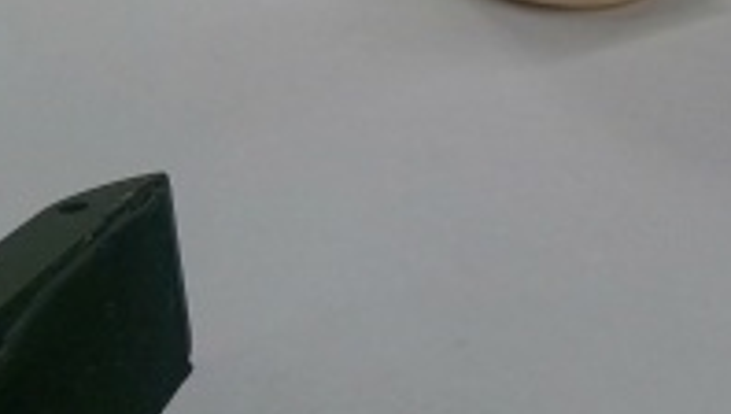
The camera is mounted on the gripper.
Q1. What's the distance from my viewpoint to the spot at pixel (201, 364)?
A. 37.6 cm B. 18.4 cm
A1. B. 18.4 cm

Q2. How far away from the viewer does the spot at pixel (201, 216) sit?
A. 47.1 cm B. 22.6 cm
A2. B. 22.6 cm

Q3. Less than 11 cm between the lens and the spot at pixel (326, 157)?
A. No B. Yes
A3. A. No

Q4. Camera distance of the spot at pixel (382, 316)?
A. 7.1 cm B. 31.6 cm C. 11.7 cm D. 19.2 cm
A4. D. 19.2 cm

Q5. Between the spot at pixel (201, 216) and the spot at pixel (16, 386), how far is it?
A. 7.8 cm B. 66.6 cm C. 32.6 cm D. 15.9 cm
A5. D. 15.9 cm

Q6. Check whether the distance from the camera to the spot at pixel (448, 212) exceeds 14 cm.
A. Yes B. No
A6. A. Yes

